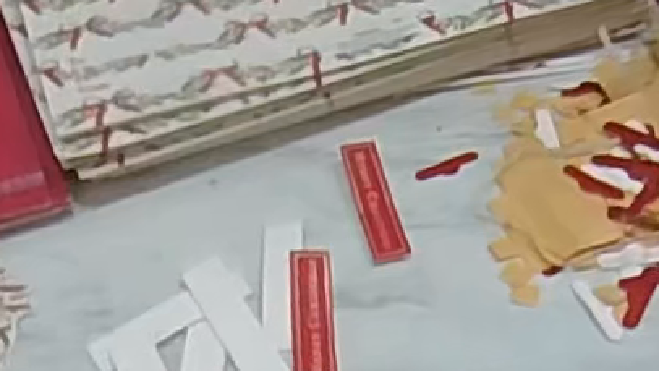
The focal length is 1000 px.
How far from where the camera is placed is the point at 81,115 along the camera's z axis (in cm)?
39.5

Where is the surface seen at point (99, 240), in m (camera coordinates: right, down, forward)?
(-0.087, 0.022, 0.391)

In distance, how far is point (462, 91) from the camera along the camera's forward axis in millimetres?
445

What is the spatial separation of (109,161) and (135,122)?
0.059ft

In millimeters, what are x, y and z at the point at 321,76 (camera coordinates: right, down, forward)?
(-3, -43, 410)

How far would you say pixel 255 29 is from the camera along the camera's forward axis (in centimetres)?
42.8

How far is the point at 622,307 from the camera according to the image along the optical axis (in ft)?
1.150

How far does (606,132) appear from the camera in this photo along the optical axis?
1.342ft

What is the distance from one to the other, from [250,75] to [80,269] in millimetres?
100

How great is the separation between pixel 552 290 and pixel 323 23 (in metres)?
0.152

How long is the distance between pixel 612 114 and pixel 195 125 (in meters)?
0.172

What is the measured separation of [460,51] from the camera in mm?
426

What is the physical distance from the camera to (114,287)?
0.372m

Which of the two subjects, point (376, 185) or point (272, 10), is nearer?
point (376, 185)

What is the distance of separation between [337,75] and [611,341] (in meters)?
0.155

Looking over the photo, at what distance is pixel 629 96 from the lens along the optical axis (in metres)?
0.424

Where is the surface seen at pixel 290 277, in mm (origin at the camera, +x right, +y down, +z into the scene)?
(-14, 34, 369)

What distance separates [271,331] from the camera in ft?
1.161

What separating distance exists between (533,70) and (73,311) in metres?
0.225
